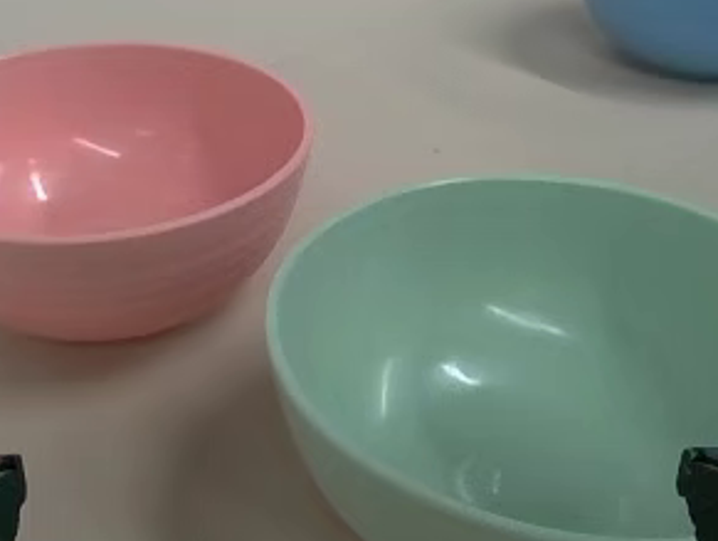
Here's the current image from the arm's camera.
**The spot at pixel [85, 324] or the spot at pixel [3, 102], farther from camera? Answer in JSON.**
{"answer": "spot at pixel [3, 102]"}

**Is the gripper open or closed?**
It is open

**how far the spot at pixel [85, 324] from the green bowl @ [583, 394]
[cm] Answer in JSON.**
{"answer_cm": 13.5}

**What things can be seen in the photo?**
There is a pink bowl, a mint-green bowl, part of a rounded blue object, a pale surface and the dark tips of the gripper.

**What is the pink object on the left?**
A bowl

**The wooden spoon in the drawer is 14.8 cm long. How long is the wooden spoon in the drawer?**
The wooden spoon is 14.8 cm long.

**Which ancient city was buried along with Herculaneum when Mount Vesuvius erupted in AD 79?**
Pompeii was buried along with Herculaneum in that eruption.

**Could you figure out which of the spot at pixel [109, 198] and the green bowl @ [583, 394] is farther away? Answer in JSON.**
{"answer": "spot at pixel [109, 198]"}

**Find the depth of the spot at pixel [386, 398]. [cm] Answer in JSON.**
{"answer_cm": 25.5}

